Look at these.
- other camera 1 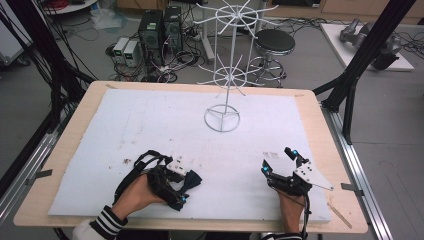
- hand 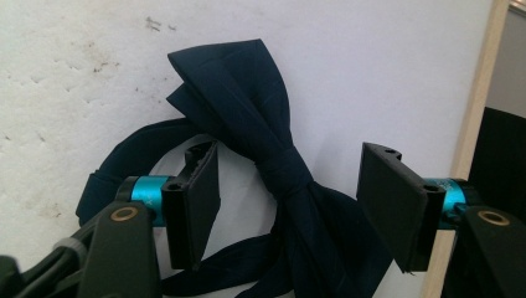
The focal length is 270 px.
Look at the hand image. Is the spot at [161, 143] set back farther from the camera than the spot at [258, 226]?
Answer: Nope.
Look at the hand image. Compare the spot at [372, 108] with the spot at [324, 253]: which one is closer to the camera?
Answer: The spot at [324, 253].
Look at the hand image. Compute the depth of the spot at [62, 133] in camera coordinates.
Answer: 120 mm.
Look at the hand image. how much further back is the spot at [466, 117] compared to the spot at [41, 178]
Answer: 22 mm.
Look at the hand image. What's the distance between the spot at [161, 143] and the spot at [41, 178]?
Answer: 65 mm.
